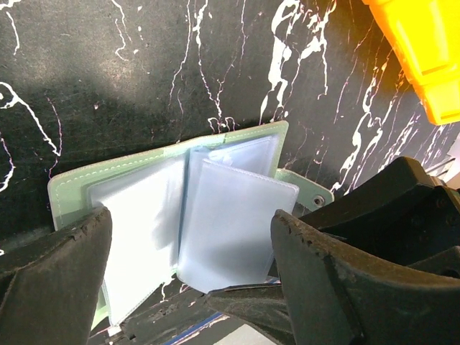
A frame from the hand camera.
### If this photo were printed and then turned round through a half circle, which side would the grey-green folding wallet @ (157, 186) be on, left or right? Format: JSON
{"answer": "right"}

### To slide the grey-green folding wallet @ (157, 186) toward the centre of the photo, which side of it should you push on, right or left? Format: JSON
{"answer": "left"}

